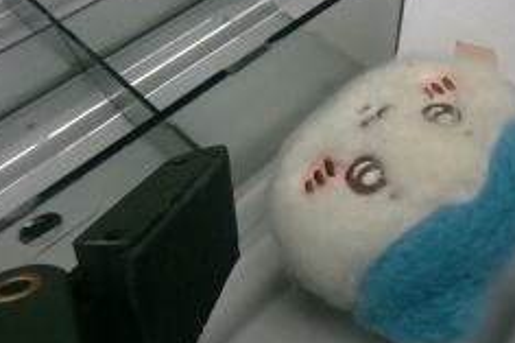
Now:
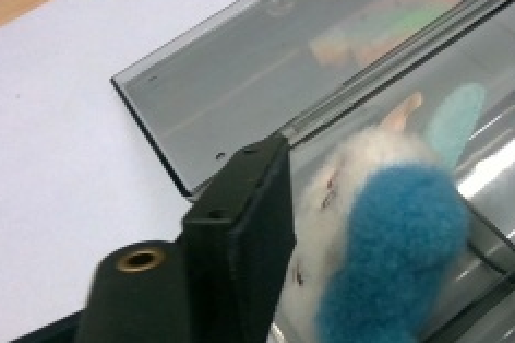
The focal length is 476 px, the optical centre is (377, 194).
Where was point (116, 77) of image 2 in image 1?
out of view
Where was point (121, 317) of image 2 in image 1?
on the gripper
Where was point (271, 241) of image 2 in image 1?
on the gripper
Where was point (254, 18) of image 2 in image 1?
out of view
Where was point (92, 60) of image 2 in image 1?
out of view
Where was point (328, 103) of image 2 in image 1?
out of view
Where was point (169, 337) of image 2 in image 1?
on the gripper
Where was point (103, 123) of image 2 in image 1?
out of view
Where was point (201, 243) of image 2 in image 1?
on the gripper
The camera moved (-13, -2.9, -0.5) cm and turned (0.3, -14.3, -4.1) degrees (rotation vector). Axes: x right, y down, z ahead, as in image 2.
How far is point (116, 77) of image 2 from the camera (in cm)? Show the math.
Match in image 1: out of view, so can't triangulate
Estimated depth ≈ 22.6 cm
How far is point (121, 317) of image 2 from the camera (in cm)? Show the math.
Match in image 1: it moves with the camera, so can't triangulate
Estimated depth ≈ 6.0 cm
